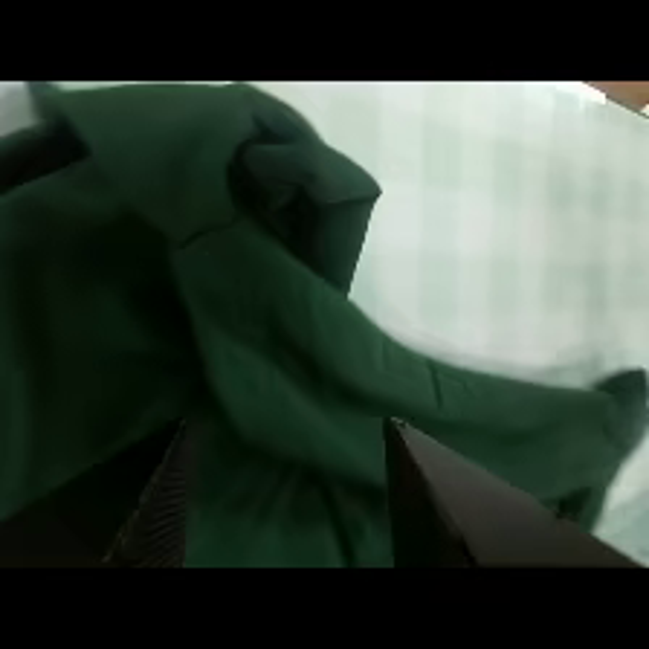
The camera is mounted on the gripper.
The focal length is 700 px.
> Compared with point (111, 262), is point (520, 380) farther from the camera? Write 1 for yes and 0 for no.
1
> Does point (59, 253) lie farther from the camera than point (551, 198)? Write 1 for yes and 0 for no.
0
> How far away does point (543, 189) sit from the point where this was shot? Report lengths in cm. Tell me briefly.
Looks like 49.0 centimetres.
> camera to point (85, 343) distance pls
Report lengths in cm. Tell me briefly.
About 24.9 centimetres.
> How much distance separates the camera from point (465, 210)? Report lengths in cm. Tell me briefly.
Close to 42.3 centimetres.
